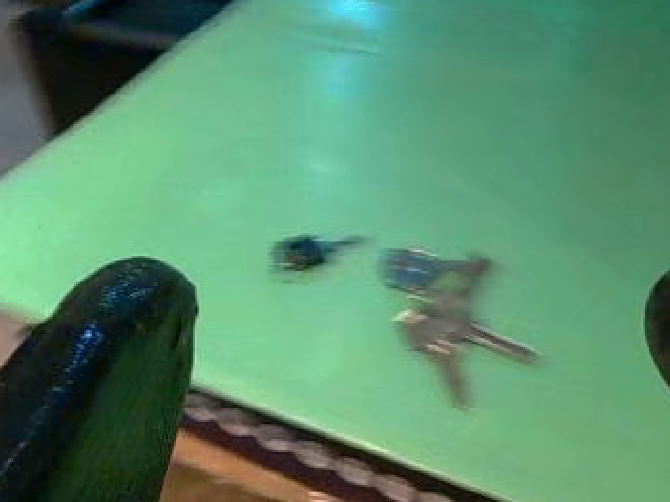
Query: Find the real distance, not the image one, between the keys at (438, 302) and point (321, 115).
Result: Around 15.3 cm
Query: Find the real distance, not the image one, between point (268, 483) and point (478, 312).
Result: Around 10.9 cm
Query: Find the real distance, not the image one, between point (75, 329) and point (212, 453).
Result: Around 25.6 cm
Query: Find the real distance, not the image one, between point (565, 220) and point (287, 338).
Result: Around 14.3 cm
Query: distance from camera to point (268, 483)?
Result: Around 31.1 cm
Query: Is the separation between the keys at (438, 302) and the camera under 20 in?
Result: Yes
